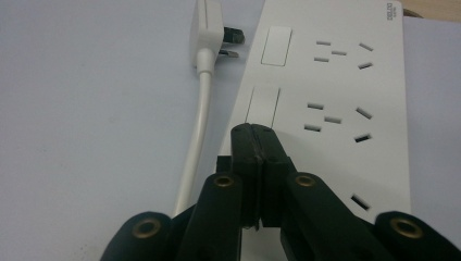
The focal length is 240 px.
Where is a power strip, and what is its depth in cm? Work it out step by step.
Pixel: (322, 89)
Endpoints: (233, 111), (406, 111)
Size in pixels = 406 - 233 = 173 px
Real size: about 8.6 cm
Depth = focal length * real size / size in pixels = 240 * 8.6 / 173 = 11.9 cm
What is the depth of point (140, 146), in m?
0.153
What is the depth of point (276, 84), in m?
0.131
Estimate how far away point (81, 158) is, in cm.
15.4
